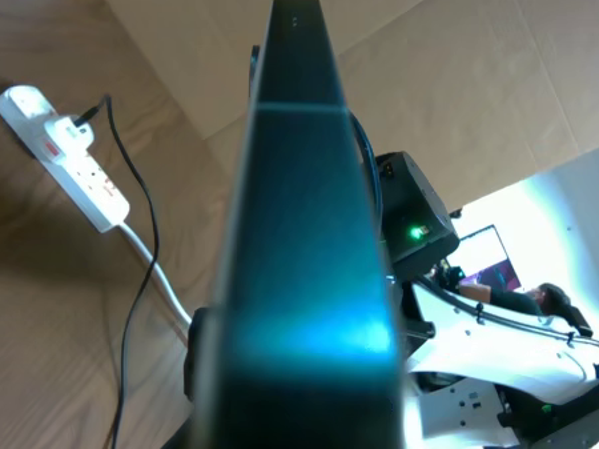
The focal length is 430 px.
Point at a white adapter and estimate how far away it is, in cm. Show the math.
Location: (59, 141)
Endpoints: (16, 86), (125, 215)
Span in the image = sqrt((125 - 16)**2 + (215 - 86)**2) = 169 px
Actual span ~ 20.2 cm
Distance from the camera = focal length * actual span / span in the image = 430 * 20.2 / 169 = 51.4 cm
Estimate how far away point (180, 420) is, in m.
0.541
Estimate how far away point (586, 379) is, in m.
0.344
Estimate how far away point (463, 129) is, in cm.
84.5
